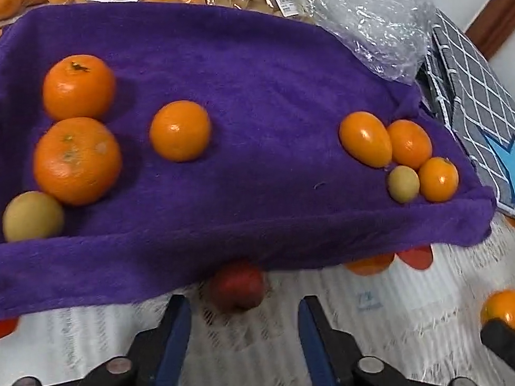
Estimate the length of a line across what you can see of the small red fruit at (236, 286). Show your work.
True size ≈ 2.3 cm
Edges: (208, 288), (265, 285)
Size in the image = √((265 − 208)² + (288 − 285)²) = 57 px
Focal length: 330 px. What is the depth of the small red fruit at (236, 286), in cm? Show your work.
Depth = focal length × true size / size in the image = 330 × 2.3 / 57 = 13.3 cm
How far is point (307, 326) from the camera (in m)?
0.103
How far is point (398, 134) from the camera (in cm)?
21.4
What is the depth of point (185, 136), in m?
0.153
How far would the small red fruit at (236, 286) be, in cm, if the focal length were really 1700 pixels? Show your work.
Depth = focal length × true size / size in the image = 1700 × 2.3 / 57 = 68.6 cm
